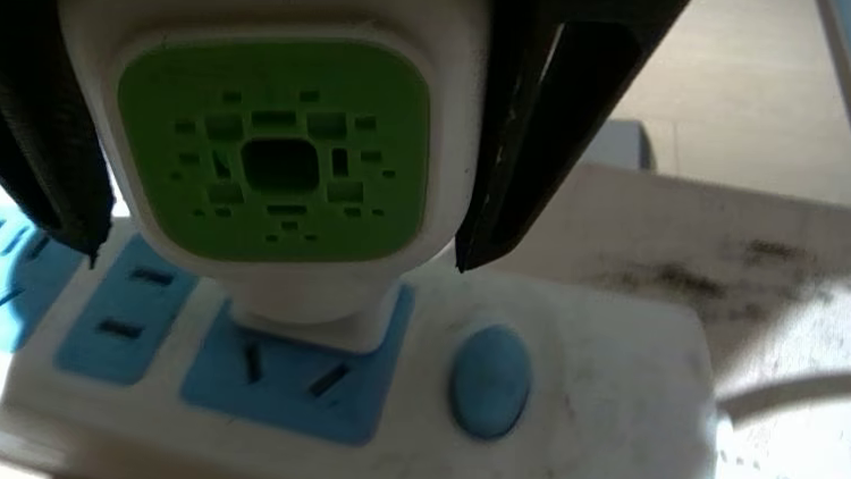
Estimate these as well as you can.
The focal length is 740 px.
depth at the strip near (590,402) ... 5 inches
